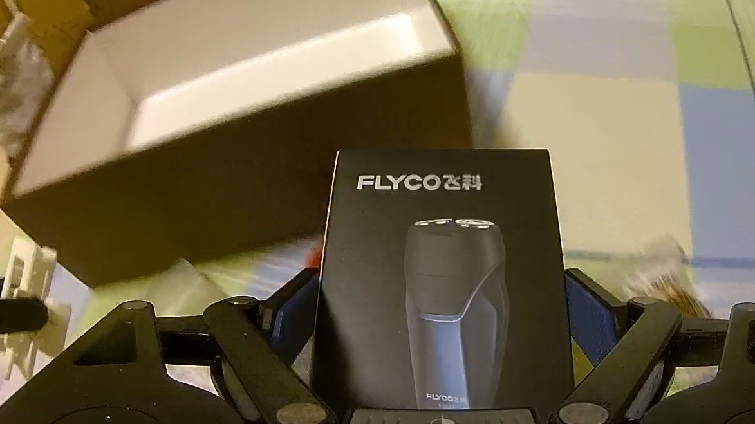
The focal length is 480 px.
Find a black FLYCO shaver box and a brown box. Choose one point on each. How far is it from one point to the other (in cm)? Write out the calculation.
Black FLYCO shaver box: at (441, 309), depth ≈ 12.4 cm
Brown box: at (230, 138), depth ≈ 24.9 cm
Gap across the image ≈ 12.8 cm
Depth gap = 24.9 − 12.4 = 12.5 cm
Distance = √(gap across the image² + depth gap²) = √(12.8² + 12.5²) = 17.9 cm
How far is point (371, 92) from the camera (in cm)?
25.4
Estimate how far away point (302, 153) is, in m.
0.273
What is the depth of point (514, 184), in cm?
14.8
